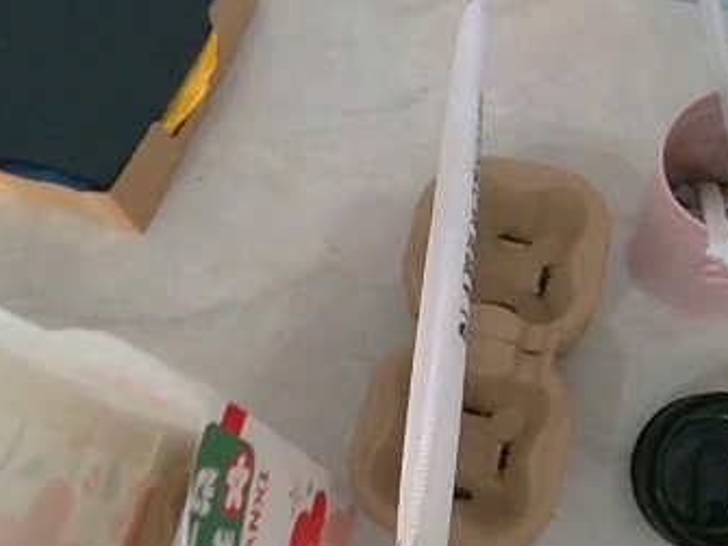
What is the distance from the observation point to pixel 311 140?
1.989ft

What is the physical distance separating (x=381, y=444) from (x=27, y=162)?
30.3cm

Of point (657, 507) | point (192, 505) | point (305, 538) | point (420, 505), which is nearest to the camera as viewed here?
point (420, 505)

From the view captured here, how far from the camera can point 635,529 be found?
18.80 inches

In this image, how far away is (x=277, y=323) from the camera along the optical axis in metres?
0.556

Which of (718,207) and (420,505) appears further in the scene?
(718,207)

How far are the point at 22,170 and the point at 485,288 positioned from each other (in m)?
0.305

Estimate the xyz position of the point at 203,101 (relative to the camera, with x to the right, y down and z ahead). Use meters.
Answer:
(-0.112, -0.120, 0.611)

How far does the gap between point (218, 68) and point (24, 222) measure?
174 millimetres

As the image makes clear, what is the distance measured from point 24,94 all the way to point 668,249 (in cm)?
43.1

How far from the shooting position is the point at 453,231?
0.114 metres

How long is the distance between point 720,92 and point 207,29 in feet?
1.124

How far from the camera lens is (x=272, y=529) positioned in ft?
1.106

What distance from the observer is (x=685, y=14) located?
609mm

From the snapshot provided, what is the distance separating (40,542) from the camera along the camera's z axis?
39.4 cm

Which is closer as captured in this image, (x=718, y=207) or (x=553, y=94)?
(x=718, y=207)

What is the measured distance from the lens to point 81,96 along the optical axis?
588mm

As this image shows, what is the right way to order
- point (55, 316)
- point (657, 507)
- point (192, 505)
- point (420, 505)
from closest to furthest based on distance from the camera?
point (420, 505)
point (192, 505)
point (657, 507)
point (55, 316)

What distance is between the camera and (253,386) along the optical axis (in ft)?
1.774

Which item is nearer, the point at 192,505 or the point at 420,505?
the point at 420,505

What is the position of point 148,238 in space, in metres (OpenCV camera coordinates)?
(-0.146, -0.023, 0.592)

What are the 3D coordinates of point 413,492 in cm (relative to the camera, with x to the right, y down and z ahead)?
(0.6, 2.5, 9.6)

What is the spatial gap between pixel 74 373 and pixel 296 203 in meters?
0.273
